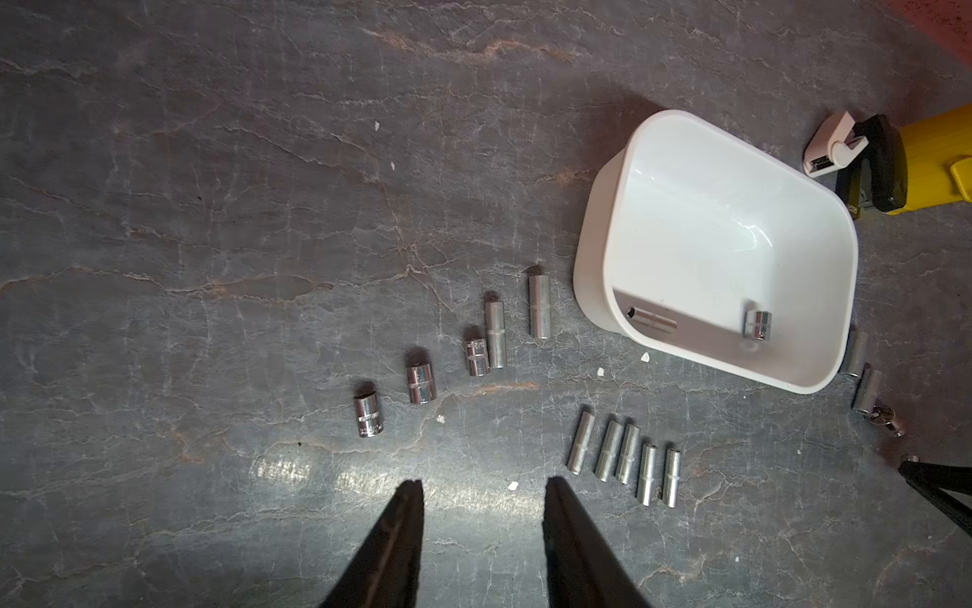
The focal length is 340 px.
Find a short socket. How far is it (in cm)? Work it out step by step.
Location: (420, 372)
Endpoints: (417, 364), (424, 403)
Apparent size = √((424 − 417)² + (403 − 364)²) = 40 px
Actual size ≈ 2.7 cm
Depth = focal length × actual size ÷ apparent size = 340 × 2.7 ÷ 40 = 23.0 cm
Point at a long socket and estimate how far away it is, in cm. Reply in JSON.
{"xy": [582, 438], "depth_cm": 28.3}
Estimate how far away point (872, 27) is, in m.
0.411
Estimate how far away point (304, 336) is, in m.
0.236
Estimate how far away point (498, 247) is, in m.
0.277
